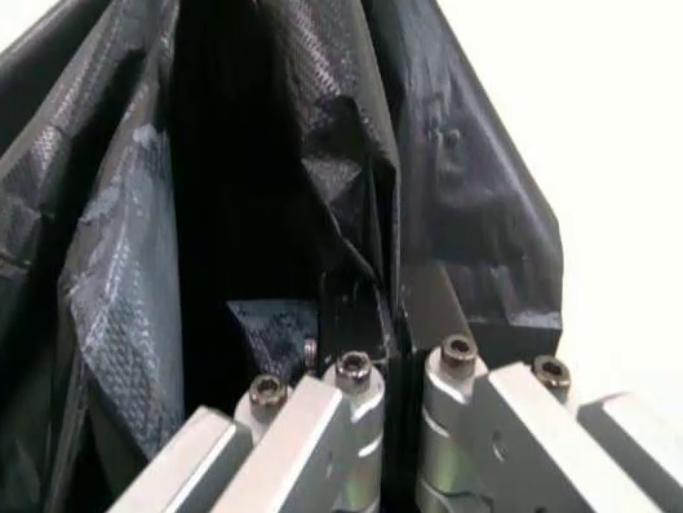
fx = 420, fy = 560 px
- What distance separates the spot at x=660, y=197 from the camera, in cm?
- 22.0 cm
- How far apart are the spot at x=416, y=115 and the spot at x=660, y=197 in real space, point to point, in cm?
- 15.3 cm
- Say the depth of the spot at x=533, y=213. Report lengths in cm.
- 17.6 cm
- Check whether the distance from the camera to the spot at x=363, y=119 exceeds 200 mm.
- No
